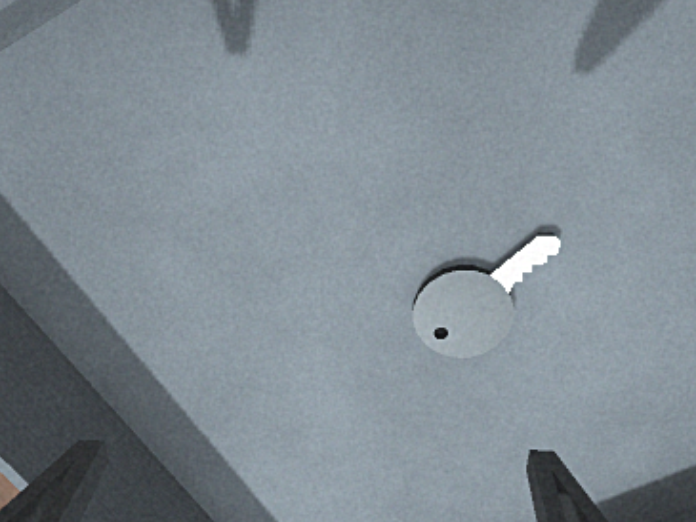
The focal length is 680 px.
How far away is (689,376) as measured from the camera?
19.1 centimetres

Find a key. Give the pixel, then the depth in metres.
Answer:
(475, 300), 0.182 metres

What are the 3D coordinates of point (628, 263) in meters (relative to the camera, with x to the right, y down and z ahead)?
(0.076, 0.001, 0.178)

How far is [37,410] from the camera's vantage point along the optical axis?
18.4 cm

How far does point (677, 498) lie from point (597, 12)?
15.6 cm

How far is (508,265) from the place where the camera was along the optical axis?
17.7 centimetres

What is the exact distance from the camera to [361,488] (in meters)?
0.218

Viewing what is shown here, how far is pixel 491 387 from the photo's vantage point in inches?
7.79

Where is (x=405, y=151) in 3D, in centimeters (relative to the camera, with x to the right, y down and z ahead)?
(1.5, -2.7, 16.9)

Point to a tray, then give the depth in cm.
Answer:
(405, 120), 16.6 cm

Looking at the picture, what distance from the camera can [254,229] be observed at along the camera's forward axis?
18.1 centimetres

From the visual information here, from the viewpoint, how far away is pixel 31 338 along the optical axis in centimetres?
19.4

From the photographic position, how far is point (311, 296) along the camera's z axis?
18.9 centimetres
